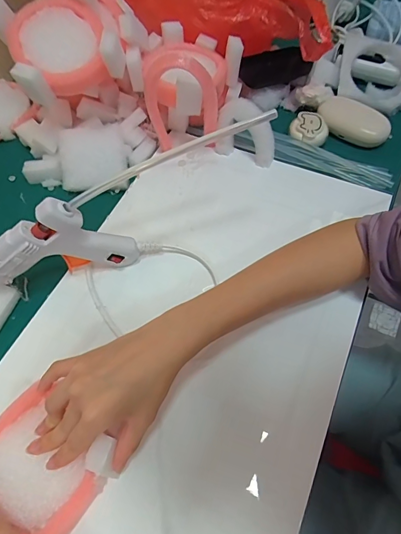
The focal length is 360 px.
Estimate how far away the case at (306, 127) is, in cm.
47.8
